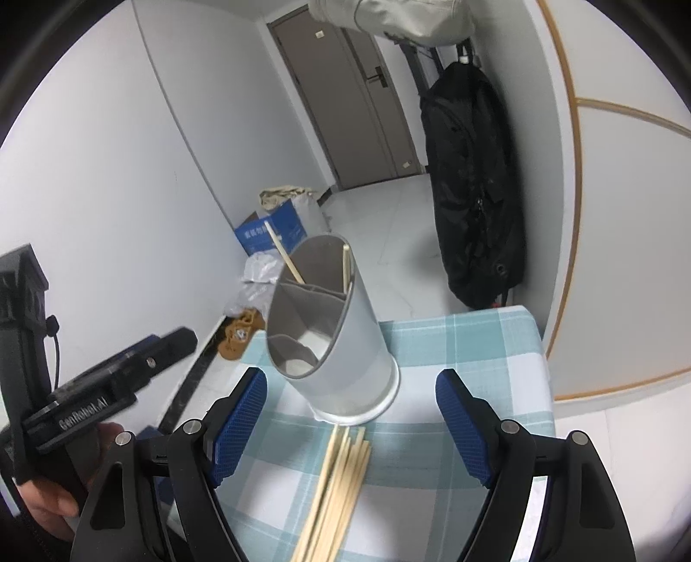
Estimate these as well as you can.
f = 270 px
Find a door. Give the pixel, then the depth in meters. Answer: (359, 100), 1.9 m
